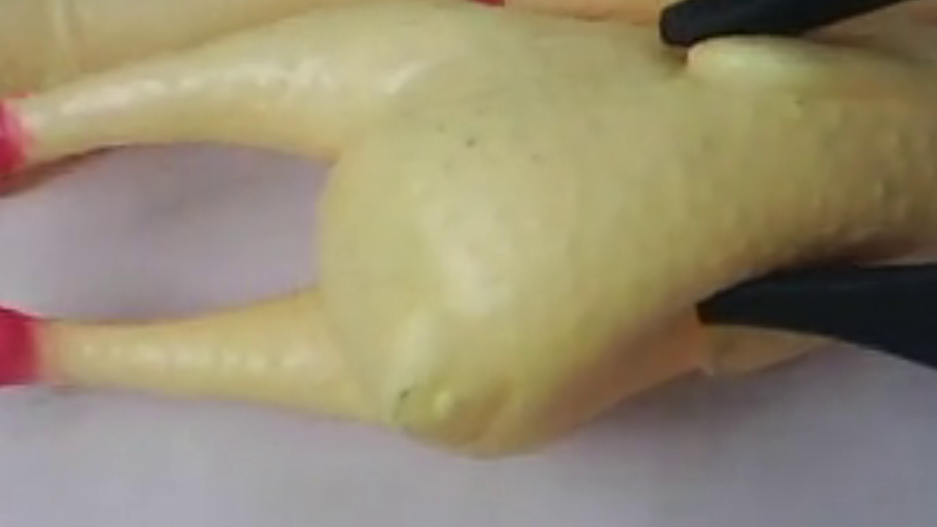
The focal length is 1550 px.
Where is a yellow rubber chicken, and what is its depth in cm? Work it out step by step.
Position in the image: (550, 178)
Endpoints: (417, 437), (440, 5)
Size in pixels = √((440 − 417)² + (437 − 5)²) = 433 px
Real size ≈ 8.0 cm
Distance = focal length × real size / size in pixels = 1550 × 8.0 / 433 = 28.6 cm
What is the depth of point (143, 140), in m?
0.314
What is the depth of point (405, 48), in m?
0.286
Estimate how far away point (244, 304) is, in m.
0.354
